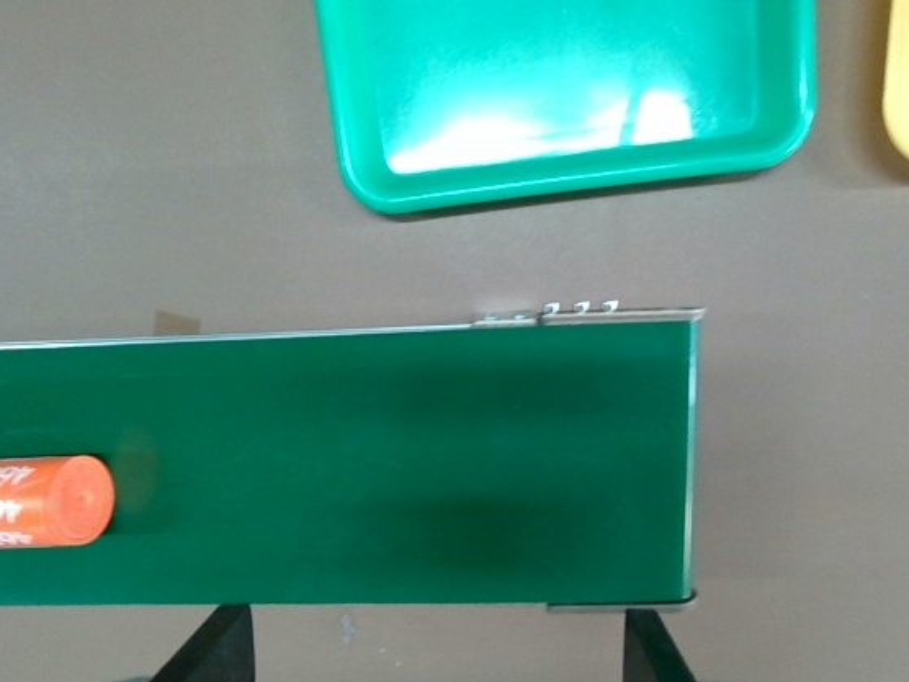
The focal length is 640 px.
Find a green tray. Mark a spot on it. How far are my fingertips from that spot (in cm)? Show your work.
Where the fingertips would meet: pixel (444, 625), depth ≈ 16.4 cm
Green tray: pixel (466, 102), depth ≈ 35.6 cm
Forward = object depth - fingertip depth = 35.6 - 16.4 = 19.2 cm
Right of the fingertips ≈ 0.0 cm
Down from the fingertips ≈ -22.5 cm
Total distance = √(forward² + right² + down²) = √(19.2² + 0.0² + (-22.5)²) = 29.6 cm
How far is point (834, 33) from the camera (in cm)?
33.7
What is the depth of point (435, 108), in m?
0.357
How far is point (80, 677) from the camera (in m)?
0.452
